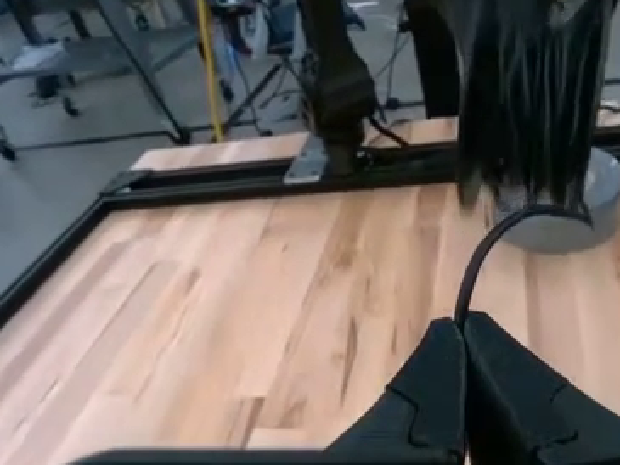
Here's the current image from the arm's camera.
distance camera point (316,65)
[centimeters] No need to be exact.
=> Looks like 63 centimeters.
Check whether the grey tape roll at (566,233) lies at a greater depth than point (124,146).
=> no
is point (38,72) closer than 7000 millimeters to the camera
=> yes
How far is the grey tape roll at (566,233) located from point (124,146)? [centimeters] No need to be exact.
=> They're about 304 centimeters apart.
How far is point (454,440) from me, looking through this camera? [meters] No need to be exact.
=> I'd say 0.06 meters.
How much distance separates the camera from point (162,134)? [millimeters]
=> It's about 3226 millimeters away.
